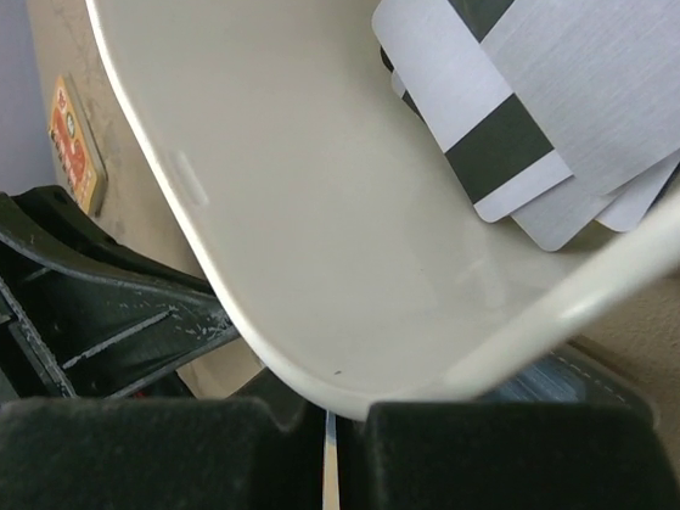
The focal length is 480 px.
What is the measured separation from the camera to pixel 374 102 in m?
0.118

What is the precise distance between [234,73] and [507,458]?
0.094m

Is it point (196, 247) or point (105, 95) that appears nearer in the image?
point (196, 247)

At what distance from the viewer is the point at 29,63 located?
20.32 inches

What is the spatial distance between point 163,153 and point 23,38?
0.565 metres

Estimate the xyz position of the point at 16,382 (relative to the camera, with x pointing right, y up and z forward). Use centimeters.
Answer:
(-13.2, -5.2, 18.9)

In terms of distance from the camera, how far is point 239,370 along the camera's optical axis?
27.1 centimetres

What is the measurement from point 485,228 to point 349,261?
33mm

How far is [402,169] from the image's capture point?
110 millimetres

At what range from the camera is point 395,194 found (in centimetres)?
10.5

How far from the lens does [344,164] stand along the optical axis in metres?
0.106

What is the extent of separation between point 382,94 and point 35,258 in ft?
0.501

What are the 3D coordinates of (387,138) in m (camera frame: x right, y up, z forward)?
(0.011, 0.028, 0.114)

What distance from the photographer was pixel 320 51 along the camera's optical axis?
11.7cm

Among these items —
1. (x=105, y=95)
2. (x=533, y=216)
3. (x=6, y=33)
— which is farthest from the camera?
(x=6, y=33)

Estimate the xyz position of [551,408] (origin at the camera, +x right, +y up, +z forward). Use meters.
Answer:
(0.015, -0.011, 0.034)

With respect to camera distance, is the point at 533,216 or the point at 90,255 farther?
the point at 90,255

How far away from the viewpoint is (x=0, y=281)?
0.616 feet

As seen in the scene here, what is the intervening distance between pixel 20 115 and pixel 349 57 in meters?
0.558

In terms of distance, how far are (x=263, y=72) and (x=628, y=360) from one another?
0.341 ft

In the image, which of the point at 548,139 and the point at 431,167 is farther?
the point at 431,167

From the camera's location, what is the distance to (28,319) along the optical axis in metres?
0.191

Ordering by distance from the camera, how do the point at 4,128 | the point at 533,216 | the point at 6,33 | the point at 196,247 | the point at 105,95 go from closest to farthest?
the point at 196,247
the point at 533,216
the point at 105,95
the point at 6,33
the point at 4,128
